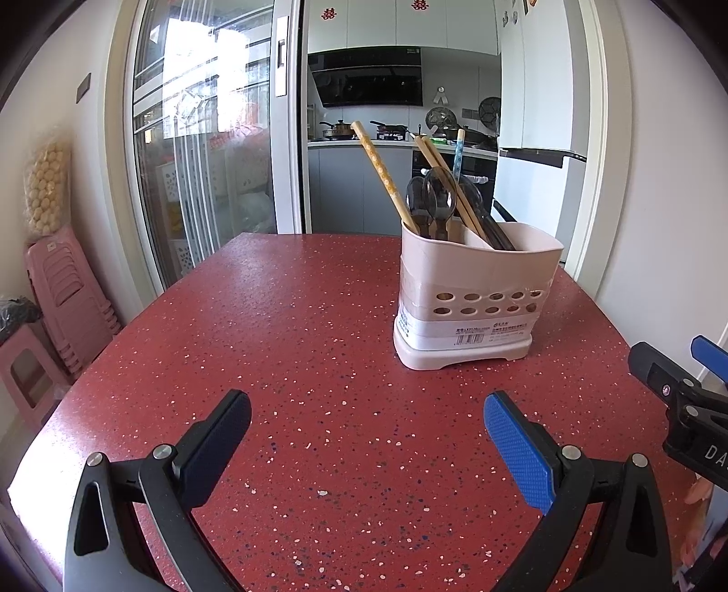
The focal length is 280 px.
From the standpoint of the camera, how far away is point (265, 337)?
1.003 feet

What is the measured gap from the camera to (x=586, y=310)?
355mm

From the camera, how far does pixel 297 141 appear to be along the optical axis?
511mm

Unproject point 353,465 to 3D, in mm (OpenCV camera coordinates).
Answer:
(-10, 112, 183)

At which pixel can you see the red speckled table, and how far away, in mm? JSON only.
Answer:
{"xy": [296, 342], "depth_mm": 299}

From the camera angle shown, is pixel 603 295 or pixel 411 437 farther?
pixel 603 295

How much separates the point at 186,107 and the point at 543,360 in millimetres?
946

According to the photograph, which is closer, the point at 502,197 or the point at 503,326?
the point at 503,326

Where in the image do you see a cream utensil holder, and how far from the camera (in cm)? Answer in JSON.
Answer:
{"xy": [473, 301], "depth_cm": 22.6}

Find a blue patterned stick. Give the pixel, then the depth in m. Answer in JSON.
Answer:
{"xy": [458, 155], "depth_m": 0.248}

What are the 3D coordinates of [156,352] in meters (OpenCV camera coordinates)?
(-0.260, 0.050, 0.273)

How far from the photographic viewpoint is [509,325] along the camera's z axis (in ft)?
0.809

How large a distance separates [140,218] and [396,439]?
41.87 inches

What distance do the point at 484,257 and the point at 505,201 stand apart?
108.4cm

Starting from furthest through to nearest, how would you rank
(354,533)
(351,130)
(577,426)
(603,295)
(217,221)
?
(351,130), (217,221), (603,295), (577,426), (354,533)

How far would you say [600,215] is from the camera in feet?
1.224

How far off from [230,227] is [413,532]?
2.791 ft

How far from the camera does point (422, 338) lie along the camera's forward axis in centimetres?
24.9

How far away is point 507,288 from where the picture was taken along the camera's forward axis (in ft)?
0.720

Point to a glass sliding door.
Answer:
[205,160]

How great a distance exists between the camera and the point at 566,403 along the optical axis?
0.217 meters
